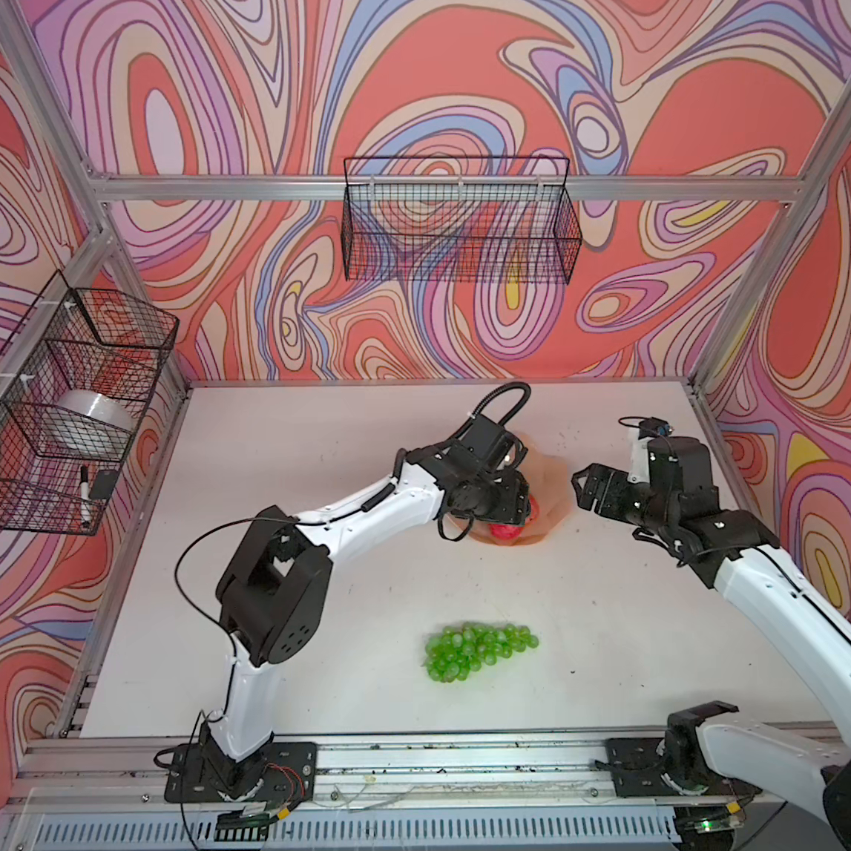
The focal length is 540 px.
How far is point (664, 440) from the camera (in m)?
0.660
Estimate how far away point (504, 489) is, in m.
0.800
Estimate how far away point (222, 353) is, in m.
1.205
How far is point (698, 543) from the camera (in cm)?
57.5
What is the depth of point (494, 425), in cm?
70.6
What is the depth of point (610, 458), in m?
1.115
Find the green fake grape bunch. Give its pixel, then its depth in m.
(458, 651), 0.809 m
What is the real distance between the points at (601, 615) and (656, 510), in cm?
31.3
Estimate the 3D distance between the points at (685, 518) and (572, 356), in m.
0.682
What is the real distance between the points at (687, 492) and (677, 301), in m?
0.668
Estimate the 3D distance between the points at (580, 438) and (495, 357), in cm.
26.6
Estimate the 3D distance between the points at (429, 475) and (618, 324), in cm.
74.2
